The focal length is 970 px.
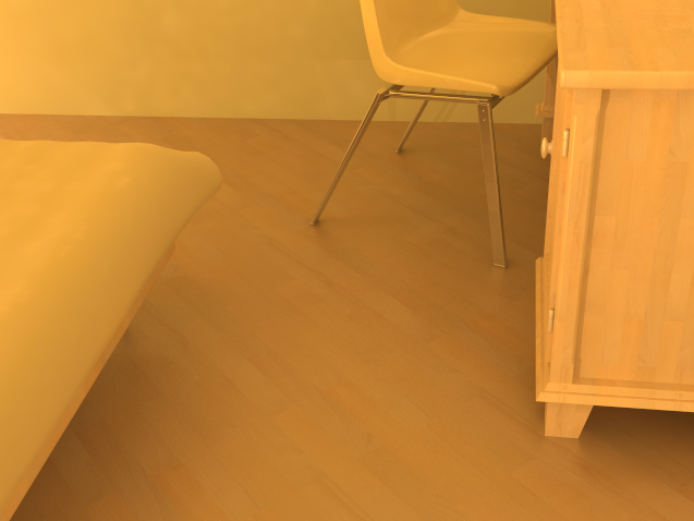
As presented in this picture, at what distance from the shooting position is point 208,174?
209 cm

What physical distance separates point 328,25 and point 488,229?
924 mm

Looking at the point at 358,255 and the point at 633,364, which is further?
the point at 358,255

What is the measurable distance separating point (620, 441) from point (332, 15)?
5.60 ft

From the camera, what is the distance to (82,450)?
1.83 metres

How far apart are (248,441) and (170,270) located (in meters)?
0.69

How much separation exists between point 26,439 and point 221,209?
1.34 metres

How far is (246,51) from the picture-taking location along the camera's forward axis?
3.09 meters

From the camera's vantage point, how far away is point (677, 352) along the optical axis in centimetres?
169

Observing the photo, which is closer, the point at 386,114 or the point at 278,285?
the point at 278,285

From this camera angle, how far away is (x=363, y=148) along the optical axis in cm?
296

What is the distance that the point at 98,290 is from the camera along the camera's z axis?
1.63 meters

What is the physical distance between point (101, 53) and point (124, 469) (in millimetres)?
1798

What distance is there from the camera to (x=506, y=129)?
303 centimetres

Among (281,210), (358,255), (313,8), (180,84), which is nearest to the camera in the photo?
(358,255)

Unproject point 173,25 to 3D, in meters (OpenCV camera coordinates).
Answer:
(-0.55, -0.75, 3.08)

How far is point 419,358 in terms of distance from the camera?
2035mm

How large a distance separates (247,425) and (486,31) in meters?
1.26

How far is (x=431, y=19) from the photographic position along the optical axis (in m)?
2.54

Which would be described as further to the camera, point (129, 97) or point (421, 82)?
point (129, 97)

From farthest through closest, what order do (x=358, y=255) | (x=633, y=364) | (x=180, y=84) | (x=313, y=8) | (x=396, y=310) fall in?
1. (x=180, y=84)
2. (x=313, y=8)
3. (x=358, y=255)
4. (x=396, y=310)
5. (x=633, y=364)

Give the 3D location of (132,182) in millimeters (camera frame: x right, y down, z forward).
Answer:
(-415, -150, 1864)

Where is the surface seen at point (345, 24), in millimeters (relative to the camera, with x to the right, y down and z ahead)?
(-4, -724, 2992)
